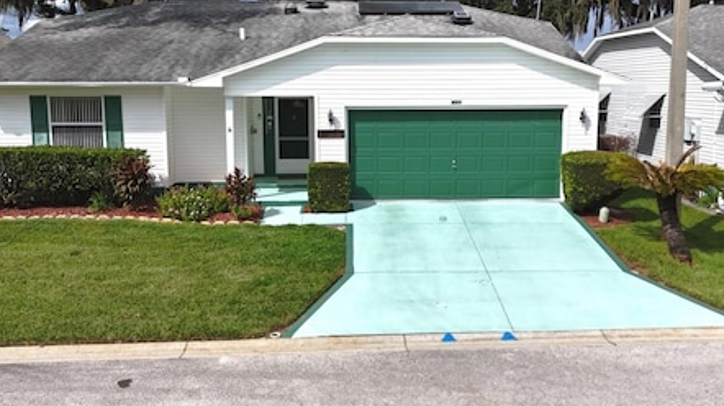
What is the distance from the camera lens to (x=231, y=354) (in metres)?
8.56

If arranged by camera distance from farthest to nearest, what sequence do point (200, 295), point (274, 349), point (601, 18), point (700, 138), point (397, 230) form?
point (601, 18)
point (700, 138)
point (397, 230)
point (200, 295)
point (274, 349)

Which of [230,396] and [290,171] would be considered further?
[290,171]

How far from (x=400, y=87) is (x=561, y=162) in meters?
3.79

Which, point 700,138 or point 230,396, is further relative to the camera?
point 700,138

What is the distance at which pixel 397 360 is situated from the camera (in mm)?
8259

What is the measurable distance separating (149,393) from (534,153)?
428 inches

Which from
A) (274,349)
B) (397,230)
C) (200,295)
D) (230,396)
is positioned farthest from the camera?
(397,230)

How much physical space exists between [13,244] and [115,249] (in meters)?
1.88

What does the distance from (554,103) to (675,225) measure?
4.54 meters

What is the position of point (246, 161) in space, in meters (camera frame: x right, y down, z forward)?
(-2.55, -0.92, 16.40)

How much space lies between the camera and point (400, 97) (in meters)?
15.8

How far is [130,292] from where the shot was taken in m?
10.5

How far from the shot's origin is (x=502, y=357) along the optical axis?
833 cm

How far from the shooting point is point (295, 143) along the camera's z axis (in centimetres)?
1883

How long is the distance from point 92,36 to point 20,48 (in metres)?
1.73

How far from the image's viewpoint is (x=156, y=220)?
47.5 ft

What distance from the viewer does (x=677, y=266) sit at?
11.6 metres

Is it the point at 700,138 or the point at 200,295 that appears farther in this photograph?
the point at 700,138

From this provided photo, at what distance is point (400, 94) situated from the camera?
15803mm

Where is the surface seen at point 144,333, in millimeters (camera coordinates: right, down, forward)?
(-2636, 1581, 9102)

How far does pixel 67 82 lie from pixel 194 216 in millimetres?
4654

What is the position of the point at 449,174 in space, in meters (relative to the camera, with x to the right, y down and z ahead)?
(1.92, -0.63, 16.10)
